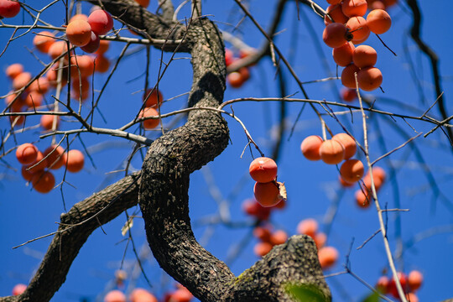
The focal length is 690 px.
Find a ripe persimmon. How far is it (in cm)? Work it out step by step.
Location: (262, 169)
Endpoints: (248, 167), (276, 172)
Size in the image = √((276 − 248)² + (172 − 167)²) = 28 px
Physical size ≈ 6.0 cm
Depth = focal length × physical size / size in the image = 690 × 6.0 / 28 = 147.9 cm
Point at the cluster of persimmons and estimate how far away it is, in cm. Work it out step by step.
Location: (347, 167)
Endpoints: (310, 135), (377, 190)
Size in the image = √((377 − 310)² + (190 − 135)²) = 87 px
Physical size ≈ 20.0 cm
Depth = focal length × physical size / size in the image = 690 × 20.0 / 87 = 158.6 cm
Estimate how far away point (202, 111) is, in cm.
167.5
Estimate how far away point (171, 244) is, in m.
1.474
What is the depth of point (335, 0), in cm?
164.8
